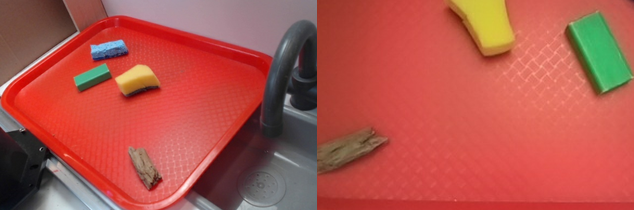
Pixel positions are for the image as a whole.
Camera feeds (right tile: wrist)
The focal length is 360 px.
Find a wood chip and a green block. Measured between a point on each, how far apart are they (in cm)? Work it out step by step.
Wood chip: pixel (348, 151), depth ≈ 27.6 cm
Green block: pixel (597, 52), depth ≈ 29.5 cm
Difference across the image ≈ 21.4 cm
Depth difference = 29.5 − 27.6 = 1.9 cm
Total distance = √(difference across the image² + depth difference²) = √(21.4² + 1.9²) = 21.5 cm
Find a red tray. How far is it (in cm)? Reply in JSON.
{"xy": [522, 192], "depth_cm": 29.3}
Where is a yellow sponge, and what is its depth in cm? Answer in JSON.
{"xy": [483, 15], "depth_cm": 29.0}
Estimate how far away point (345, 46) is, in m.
0.297
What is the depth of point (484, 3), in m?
0.291
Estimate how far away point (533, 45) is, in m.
0.302
